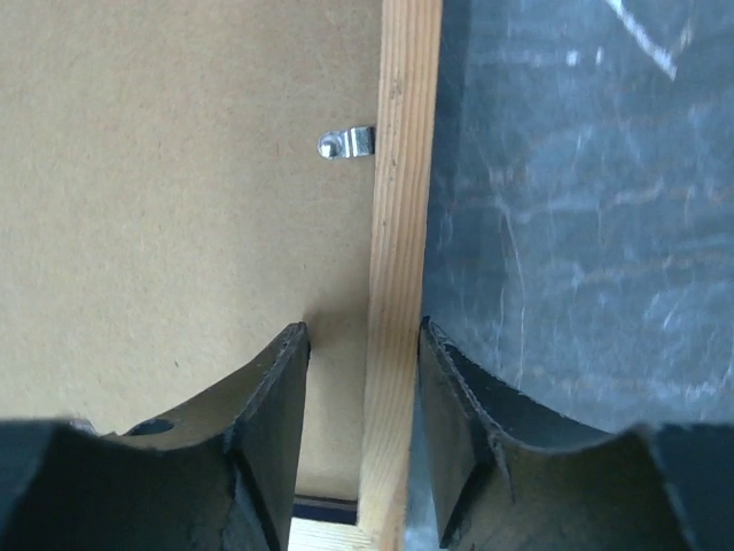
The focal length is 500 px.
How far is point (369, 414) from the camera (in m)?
0.157
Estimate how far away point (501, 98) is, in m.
0.142
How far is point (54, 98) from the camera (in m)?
0.159
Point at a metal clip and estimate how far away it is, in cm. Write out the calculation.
Location: (349, 142)
Opposite edges: (318, 148), (374, 139)
Size in the image = √((374 − 318)² + (148 − 139)²) = 57 px
Real size ≈ 1.7 cm
Depth = focal length × real size ÷ size in the image = 500 × 1.7 ÷ 57 = 14.9 cm
